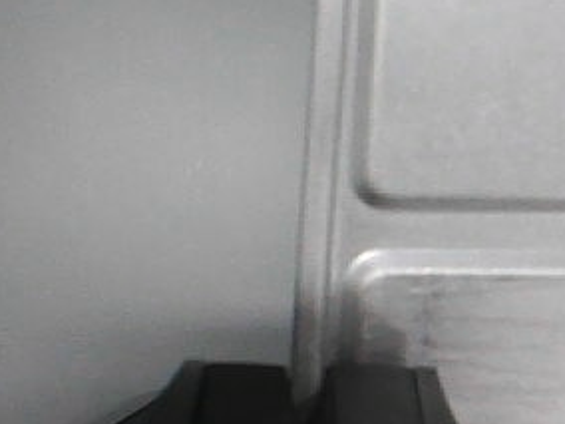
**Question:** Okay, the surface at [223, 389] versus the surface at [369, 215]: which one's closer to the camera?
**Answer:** That would be the surface at [223, 389].

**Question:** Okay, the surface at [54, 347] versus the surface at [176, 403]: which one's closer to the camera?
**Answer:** That would be the surface at [176, 403].

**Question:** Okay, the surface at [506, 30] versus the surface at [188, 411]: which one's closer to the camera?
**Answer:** That would be the surface at [188, 411].

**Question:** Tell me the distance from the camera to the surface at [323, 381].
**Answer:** The depth is 116 mm.

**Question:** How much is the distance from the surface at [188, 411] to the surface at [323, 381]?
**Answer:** Straight line: 21 mm.

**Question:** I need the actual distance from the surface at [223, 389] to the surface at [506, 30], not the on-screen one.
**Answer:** Straight line: 62 mm.

